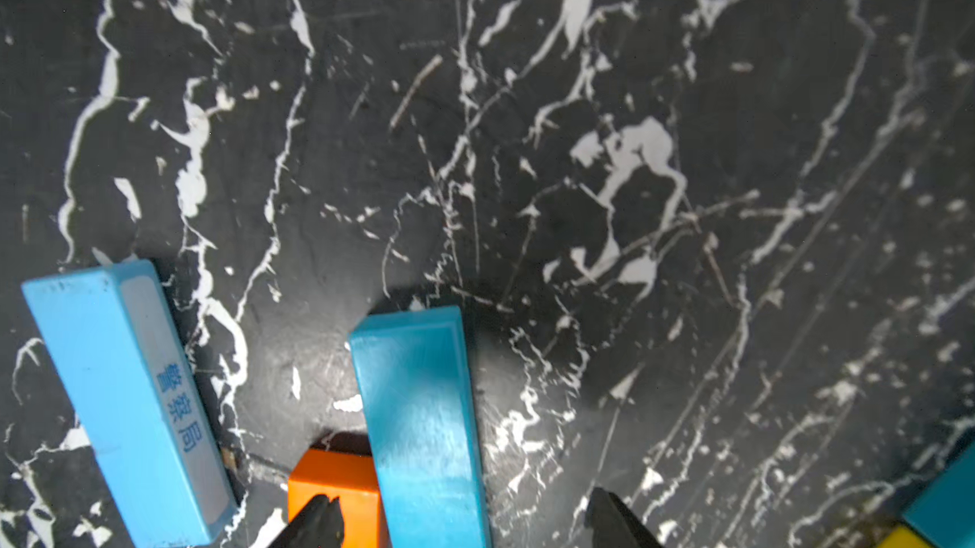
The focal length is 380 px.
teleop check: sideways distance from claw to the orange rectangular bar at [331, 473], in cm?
left 4.2
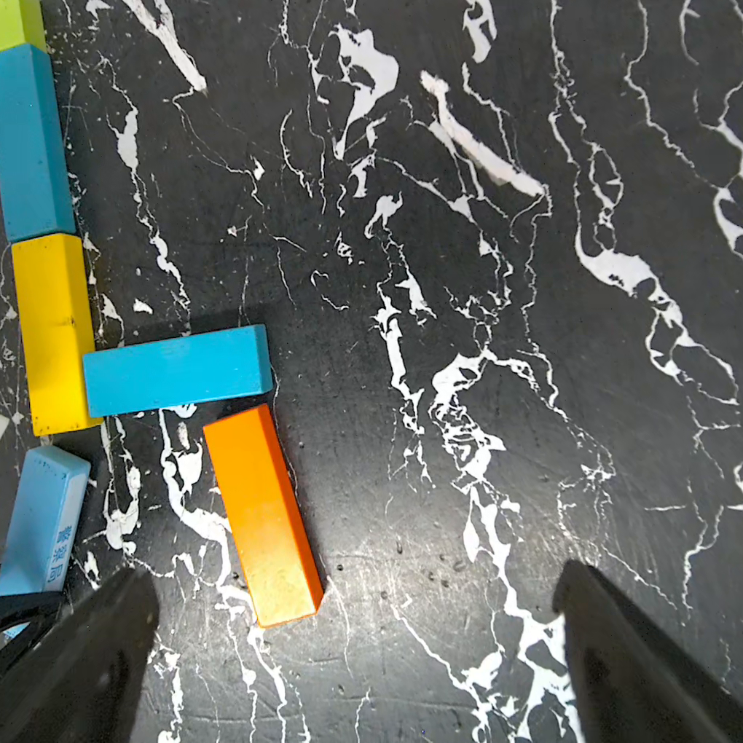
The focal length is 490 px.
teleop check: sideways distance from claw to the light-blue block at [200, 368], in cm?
left 7.4
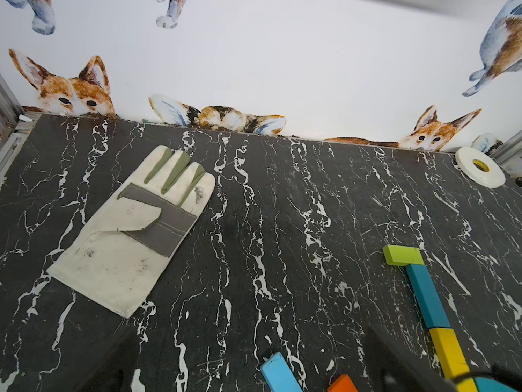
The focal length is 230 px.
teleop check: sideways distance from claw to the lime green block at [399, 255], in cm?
right 25.2
